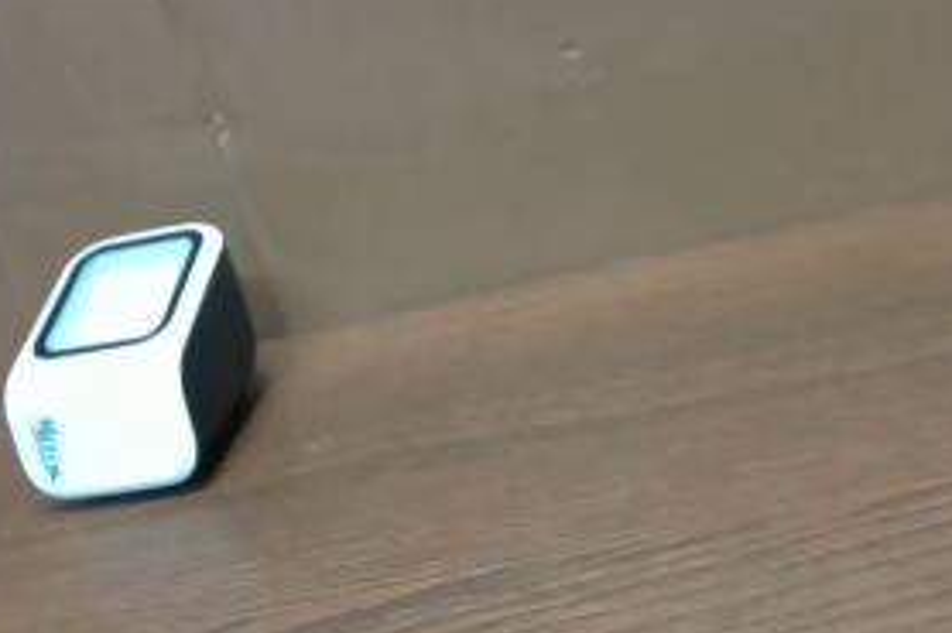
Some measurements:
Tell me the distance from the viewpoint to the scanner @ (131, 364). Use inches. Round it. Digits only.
19
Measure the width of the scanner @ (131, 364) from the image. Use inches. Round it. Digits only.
5
